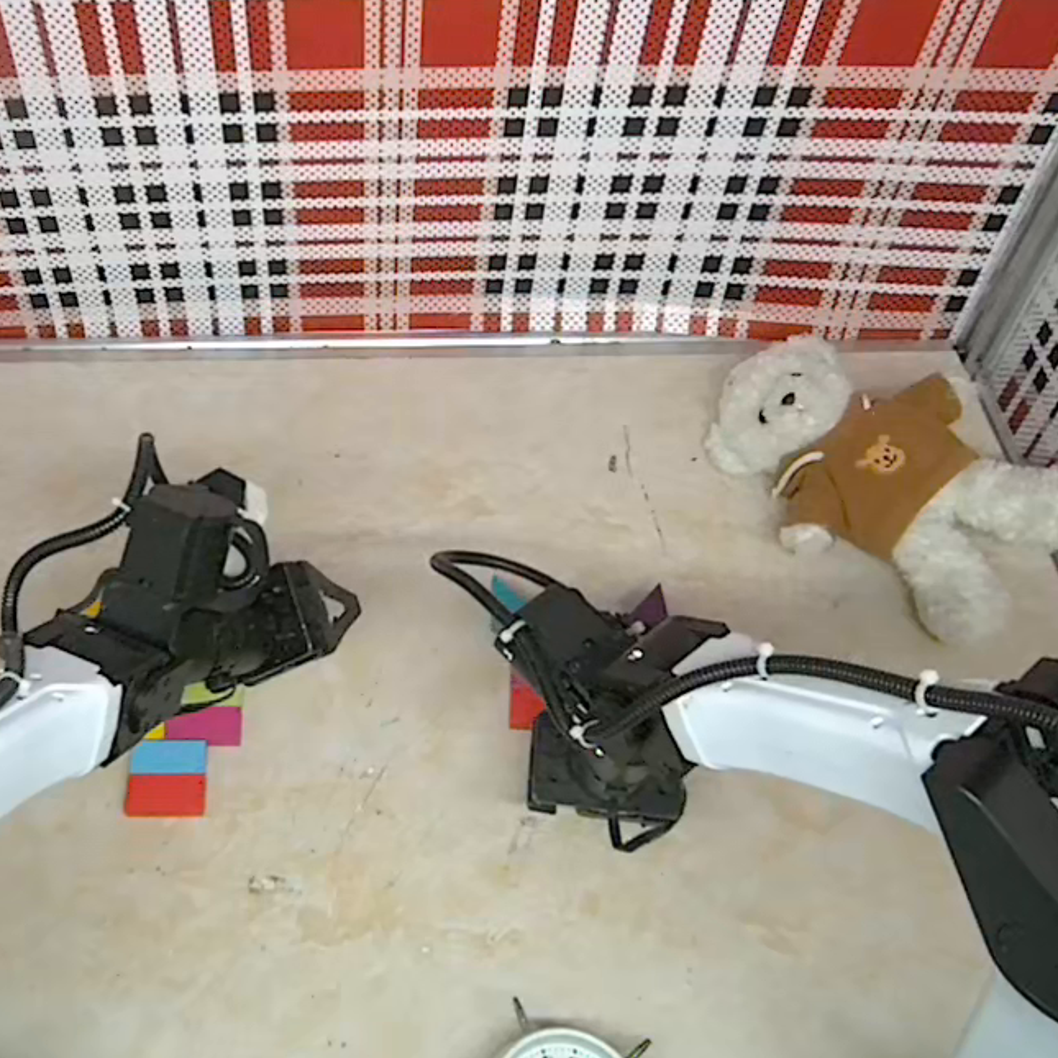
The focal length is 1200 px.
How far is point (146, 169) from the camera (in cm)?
112.3
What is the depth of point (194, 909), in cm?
87.5
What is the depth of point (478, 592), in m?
0.785
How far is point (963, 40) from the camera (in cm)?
101.4
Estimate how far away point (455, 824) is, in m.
0.922
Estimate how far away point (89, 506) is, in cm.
110.9
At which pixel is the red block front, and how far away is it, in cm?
(143, 796), 91.5 cm
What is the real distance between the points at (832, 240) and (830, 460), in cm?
26.8
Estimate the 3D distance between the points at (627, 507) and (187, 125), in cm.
53.3
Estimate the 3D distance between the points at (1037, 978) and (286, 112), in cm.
85.7
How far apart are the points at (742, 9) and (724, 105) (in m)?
0.099
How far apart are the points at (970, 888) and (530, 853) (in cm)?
43.7
